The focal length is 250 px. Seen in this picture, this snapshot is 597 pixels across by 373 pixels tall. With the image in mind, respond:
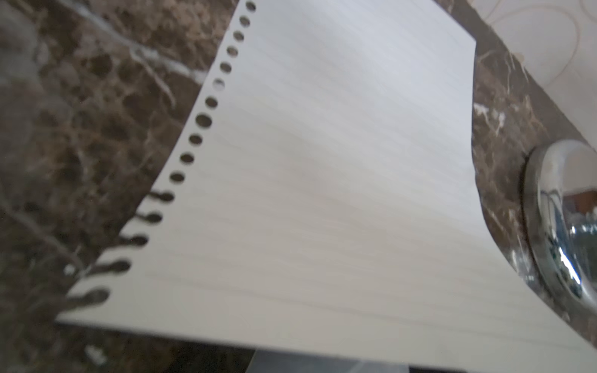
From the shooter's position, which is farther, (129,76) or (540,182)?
(540,182)

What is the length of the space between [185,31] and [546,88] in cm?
39.1

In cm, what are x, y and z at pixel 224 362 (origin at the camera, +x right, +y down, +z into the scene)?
(-2.9, 6.5, 9.8)

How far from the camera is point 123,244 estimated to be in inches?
3.75

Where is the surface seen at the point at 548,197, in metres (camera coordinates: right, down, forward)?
(0.198, 0.008, 0.190)

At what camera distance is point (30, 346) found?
0.080 m

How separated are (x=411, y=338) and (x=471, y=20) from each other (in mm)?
254

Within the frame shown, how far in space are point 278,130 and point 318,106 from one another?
0.095 feet

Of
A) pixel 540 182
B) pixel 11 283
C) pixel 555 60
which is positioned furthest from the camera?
pixel 555 60

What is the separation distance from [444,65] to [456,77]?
1.4 cm

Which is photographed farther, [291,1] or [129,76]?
[291,1]

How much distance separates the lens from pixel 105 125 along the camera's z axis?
10.2 cm

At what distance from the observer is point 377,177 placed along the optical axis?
14.9 centimetres

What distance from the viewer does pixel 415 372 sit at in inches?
3.35

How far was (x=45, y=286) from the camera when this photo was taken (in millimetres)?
85

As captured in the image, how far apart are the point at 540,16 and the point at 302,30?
0.272 metres

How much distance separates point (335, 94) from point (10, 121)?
135 mm

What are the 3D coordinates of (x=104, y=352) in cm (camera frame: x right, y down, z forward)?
(-6.5, 5.3, 8.6)

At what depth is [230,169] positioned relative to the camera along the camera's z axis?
0.117 meters

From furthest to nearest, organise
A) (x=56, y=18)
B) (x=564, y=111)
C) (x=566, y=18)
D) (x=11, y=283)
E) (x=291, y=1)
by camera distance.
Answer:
1. (x=564, y=111)
2. (x=566, y=18)
3. (x=291, y=1)
4. (x=56, y=18)
5. (x=11, y=283)

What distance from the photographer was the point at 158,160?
106 mm

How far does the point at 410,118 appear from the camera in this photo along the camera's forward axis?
0.554ft
